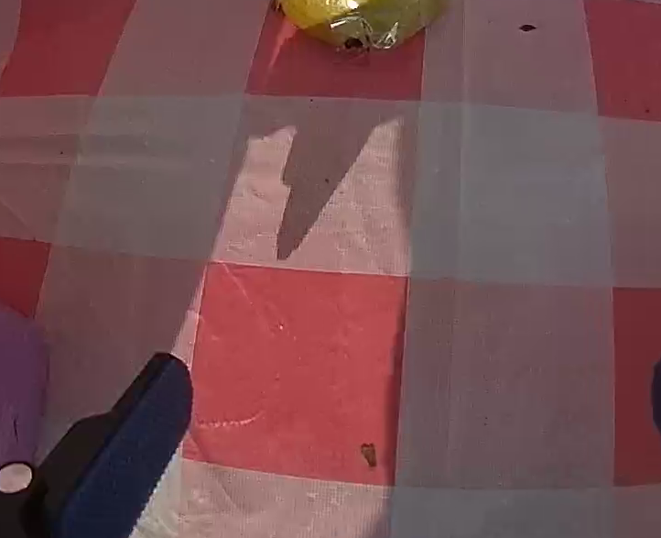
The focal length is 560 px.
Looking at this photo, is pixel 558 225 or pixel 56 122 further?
pixel 56 122

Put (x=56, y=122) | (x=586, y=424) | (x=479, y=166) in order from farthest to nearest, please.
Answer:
(x=56, y=122) > (x=479, y=166) > (x=586, y=424)

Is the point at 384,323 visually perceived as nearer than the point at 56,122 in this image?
Yes

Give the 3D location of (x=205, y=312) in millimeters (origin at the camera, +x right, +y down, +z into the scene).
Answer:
(-35, 12, 155)

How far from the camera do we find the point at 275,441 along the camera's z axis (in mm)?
142

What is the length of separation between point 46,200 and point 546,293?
0.525ft

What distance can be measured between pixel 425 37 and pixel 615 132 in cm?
7.0

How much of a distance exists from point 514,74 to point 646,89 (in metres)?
0.05

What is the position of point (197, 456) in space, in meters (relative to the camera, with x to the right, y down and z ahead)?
(-0.037, 0.050, 0.143)

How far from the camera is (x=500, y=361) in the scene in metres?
0.14

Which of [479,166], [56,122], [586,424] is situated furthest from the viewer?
[56,122]

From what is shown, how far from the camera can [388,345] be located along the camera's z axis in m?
0.15

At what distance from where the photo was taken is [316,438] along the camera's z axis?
141 millimetres

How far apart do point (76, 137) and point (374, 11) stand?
11.0 centimetres

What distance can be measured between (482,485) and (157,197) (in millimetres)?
123

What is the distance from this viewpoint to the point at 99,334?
15.7 centimetres

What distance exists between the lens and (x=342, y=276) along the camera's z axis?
6.02 inches

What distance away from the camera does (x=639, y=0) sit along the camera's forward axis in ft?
0.55

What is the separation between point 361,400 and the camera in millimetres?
142

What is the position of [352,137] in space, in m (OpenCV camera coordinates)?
(0.006, -0.039, 0.165)

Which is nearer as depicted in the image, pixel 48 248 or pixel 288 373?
pixel 288 373

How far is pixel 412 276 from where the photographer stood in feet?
0.49

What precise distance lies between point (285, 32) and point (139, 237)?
0.274ft
